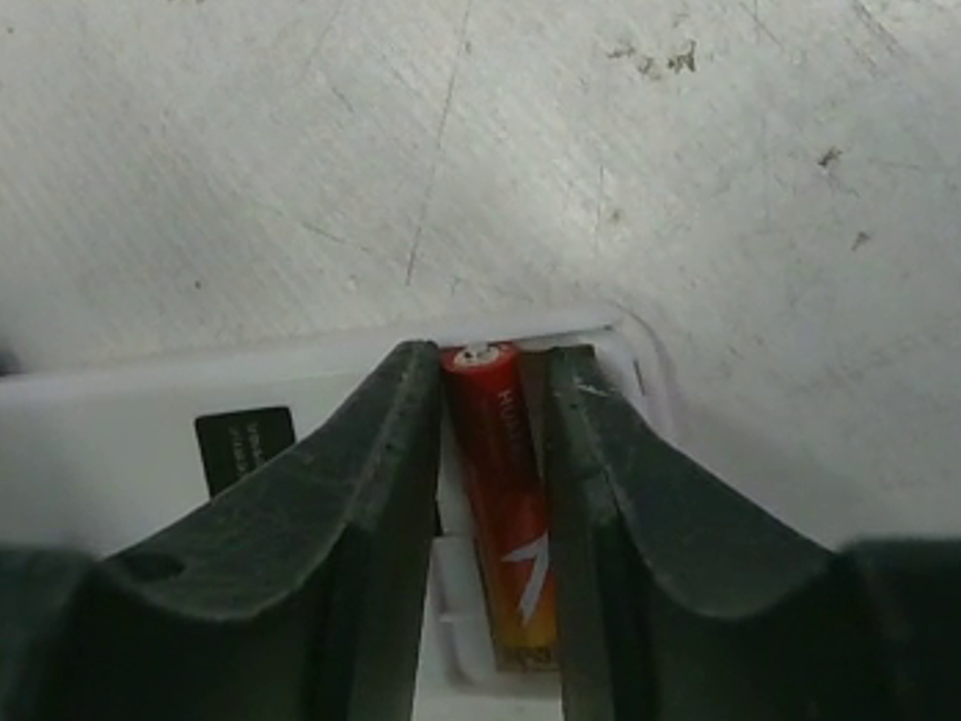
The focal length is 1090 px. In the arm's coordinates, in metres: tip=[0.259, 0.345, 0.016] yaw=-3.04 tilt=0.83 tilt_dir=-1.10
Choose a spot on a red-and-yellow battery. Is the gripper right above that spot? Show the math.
Red-and-yellow battery: at (486, 392)
Spot straight below the gripper: (485, 374)
Gap right in the image ≈ 0.002 m
Gap up in the image ≈ -0.001 m
Image right, in the arm's axes = (cos(yaw), sin(yaw)) = (cos(-3.04), sin(-3.04)) = (-0.995, -0.101)
Image up, in the arm's axes = (-sin(yaw), cos(yaw)) = (0.101, -0.995)
Move = gap right · image right + gap up · image up = 0.002 · (-0.995, -0.101) + (-0.001) · (0.101, -0.995) = (-0.002, 0.001) m
New position = tip + move = (0.259, 0.345) + (-0.002, 0.001) = (0.257, 0.346) m
Length of the move = √((-0.002)² + 0.001²) = 0.002 m
Lined up (within 0.02 m)? 0.002 < 0.02, so yes
